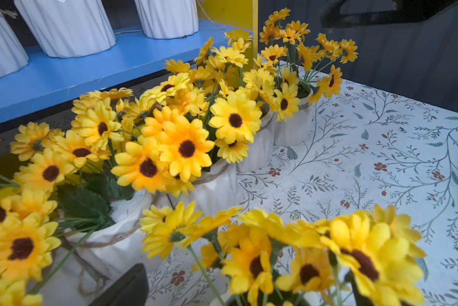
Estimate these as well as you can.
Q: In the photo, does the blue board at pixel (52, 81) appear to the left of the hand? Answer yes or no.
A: yes
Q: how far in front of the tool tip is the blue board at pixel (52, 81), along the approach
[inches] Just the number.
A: 6.5
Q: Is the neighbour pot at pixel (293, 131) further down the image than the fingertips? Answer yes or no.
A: no
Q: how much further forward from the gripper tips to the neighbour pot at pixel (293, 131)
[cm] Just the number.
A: 25.4
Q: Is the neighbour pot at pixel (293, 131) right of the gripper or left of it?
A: right
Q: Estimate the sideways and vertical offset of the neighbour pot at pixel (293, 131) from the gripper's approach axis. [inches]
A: right by 2.8 and down by 1.4
